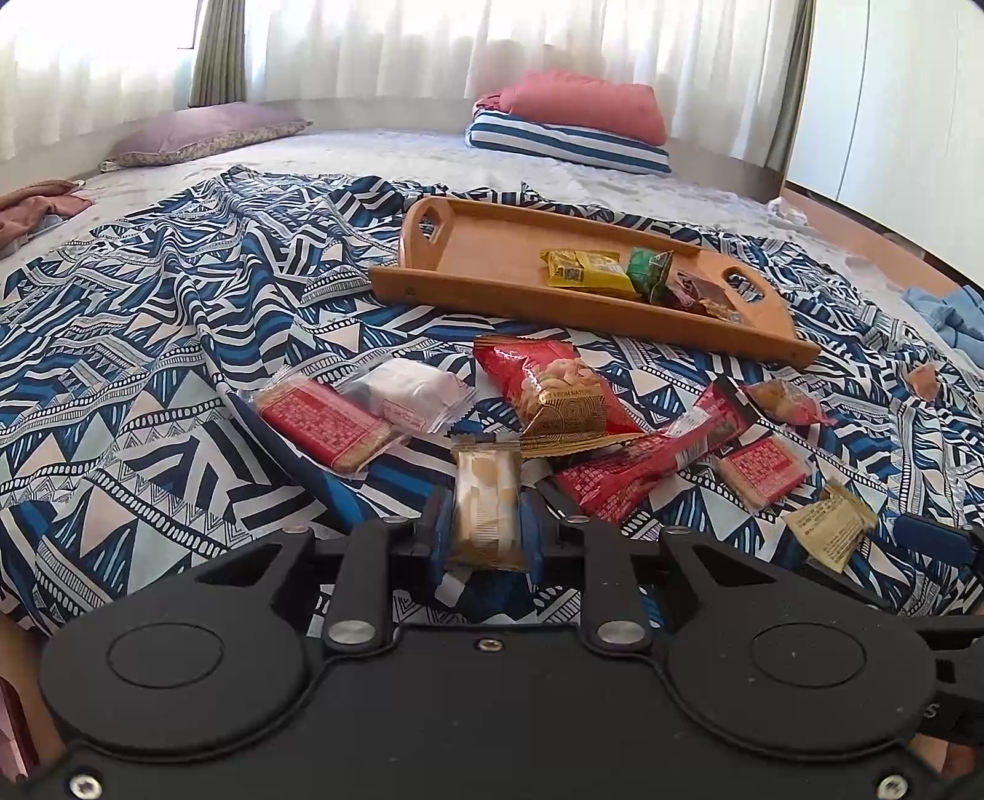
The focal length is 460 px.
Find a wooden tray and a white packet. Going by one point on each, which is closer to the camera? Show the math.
Wooden tray: at (467, 290), depth ≈ 31.8 cm
White packet: at (412, 393), depth ≈ 21.2 cm
Compare the depths: 21.2 < 31.8
Answer: white packet
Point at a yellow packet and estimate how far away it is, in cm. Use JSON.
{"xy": [583, 268], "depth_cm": 36.1}
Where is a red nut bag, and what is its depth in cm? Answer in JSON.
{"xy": [553, 393], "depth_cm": 19.5}
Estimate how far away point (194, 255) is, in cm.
36.7
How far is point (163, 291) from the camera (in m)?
0.307
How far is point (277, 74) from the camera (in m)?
1.360
